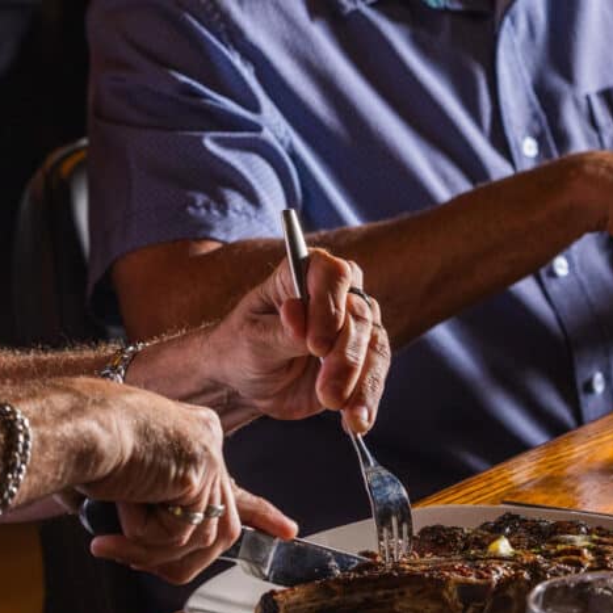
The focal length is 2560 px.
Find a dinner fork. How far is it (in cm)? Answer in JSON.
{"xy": [370, 471], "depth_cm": 137.8}
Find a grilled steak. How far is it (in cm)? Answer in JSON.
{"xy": [465, 578], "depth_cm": 120.5}
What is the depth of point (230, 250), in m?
1.77
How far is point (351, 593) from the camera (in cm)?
121.9
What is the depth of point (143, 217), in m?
1.77
